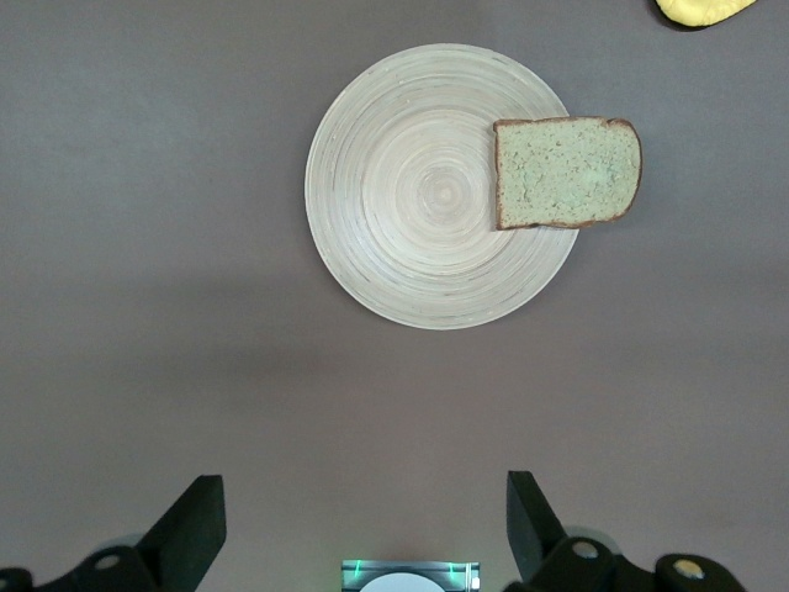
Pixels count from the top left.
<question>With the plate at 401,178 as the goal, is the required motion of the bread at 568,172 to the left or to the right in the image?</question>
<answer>left</answer>
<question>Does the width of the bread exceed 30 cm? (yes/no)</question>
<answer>No</answer>
